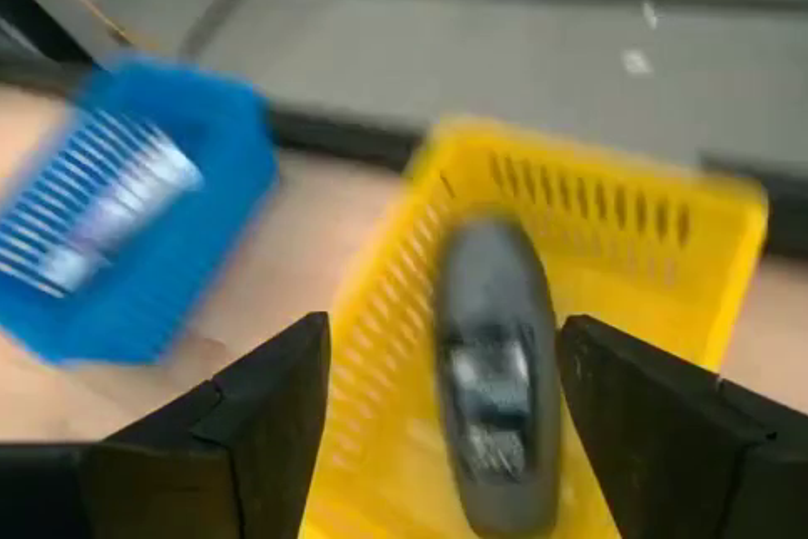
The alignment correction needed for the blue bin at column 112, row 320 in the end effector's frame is 12.9 cm left and 5.7 cm down.
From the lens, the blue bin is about 23.0 cm away.
